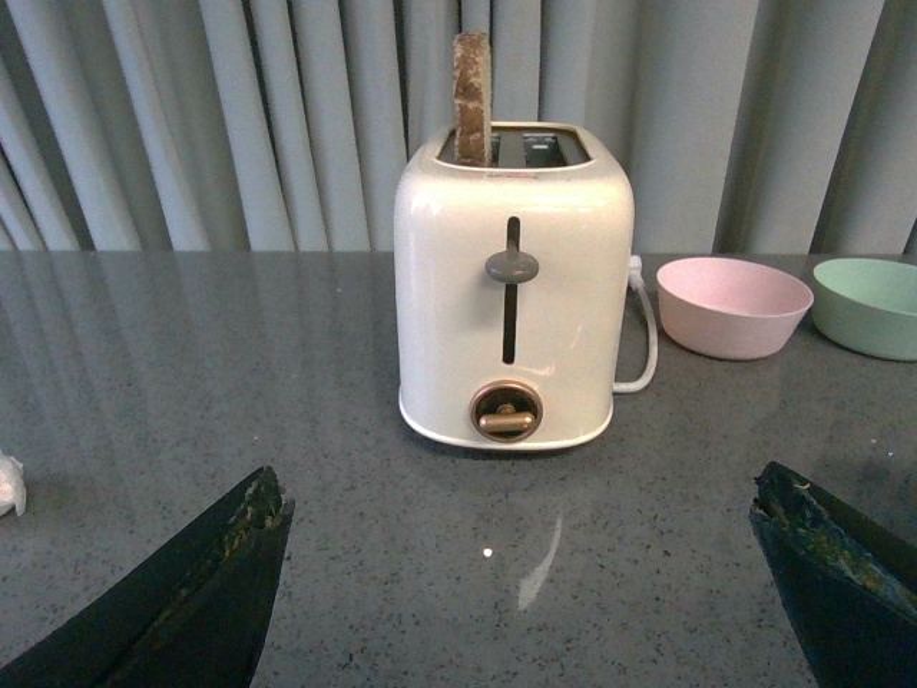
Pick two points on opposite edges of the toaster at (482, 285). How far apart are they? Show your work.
Real size ~ 12.0 cm
Endpoints: (396, 285), (626, 285)
Size in the image = 626 - 396 = 230 px
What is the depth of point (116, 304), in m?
0.536
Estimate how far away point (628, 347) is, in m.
0.456
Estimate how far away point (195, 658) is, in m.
0.072
